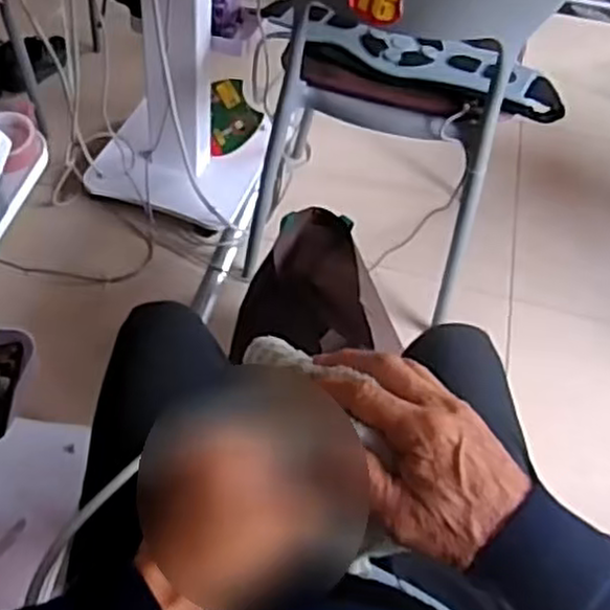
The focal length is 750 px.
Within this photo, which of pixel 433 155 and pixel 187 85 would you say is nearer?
pixel 187 85

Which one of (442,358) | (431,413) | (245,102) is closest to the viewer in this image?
(431,413)

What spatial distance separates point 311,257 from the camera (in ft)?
4.034

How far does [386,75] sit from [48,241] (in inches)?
29.71

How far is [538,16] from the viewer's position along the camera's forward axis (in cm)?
108.5

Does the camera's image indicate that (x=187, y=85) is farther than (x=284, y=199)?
No

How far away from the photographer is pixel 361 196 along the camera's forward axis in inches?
67.20

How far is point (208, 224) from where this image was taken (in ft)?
4.913

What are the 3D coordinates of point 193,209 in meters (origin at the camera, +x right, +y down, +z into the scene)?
(-0.227, -0.194, 1.483)

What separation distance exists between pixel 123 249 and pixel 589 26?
1.499m

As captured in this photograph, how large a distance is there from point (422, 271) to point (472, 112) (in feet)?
1.144

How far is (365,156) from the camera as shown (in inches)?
71.22

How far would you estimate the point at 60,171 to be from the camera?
149.6cm

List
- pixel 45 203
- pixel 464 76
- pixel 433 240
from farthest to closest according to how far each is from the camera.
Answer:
pixel 45 203, pixel 433 240, pixel 464 76

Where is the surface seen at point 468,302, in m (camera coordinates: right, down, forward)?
(0.322, -0.010, 1.523)

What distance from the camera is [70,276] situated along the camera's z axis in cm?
143.7

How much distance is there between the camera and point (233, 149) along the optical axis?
160.3cm

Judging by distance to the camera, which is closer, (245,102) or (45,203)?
(45,203)

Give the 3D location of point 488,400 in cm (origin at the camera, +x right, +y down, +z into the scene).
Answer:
(18.0, 9.1, 77.1)

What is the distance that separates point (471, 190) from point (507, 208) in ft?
1.725

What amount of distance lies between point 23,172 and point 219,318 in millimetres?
787

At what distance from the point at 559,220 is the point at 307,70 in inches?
28.82

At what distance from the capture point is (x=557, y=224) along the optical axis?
5.442 ft
